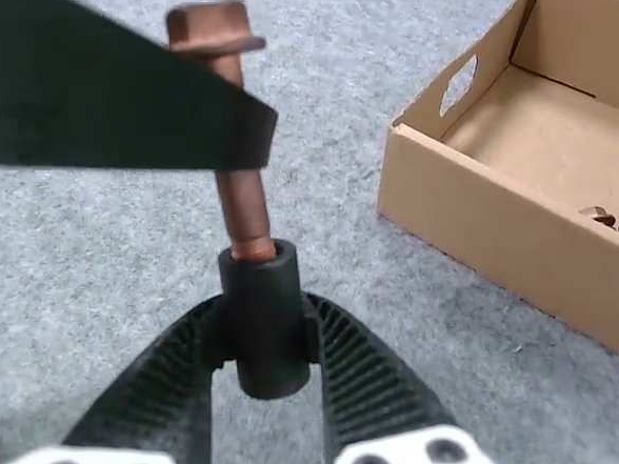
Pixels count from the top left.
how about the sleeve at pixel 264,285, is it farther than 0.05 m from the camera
Yes.
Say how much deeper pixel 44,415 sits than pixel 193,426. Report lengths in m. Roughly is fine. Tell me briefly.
About 0.13 m further away.
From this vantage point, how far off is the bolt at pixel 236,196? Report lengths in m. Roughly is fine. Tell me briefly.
Roughly 0.11 m.
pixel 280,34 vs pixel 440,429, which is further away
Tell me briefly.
Pixel 280,34, by depth.
